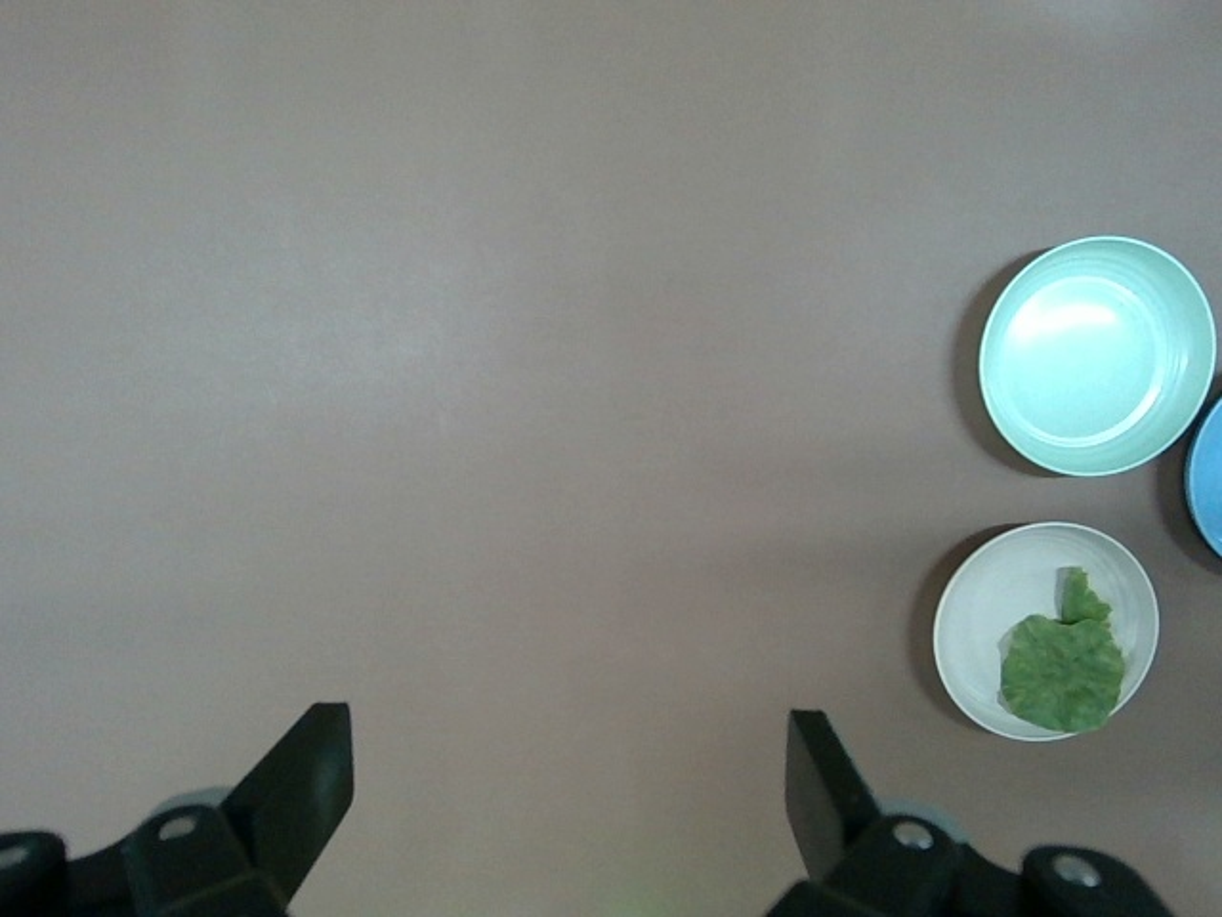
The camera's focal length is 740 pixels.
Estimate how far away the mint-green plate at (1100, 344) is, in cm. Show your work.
True span ≈ 19.8 cm
Edges: (1097, 237), (1097, 474)
Apparent span = 474 − 237 = 237 px
Distance from the camera = focal length × true span ÷ apparent span = 740 × 19.8 ÷ 237 = 61.8 cm
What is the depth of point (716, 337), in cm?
62.9
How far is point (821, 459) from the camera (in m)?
0.64
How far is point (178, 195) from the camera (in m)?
0.61
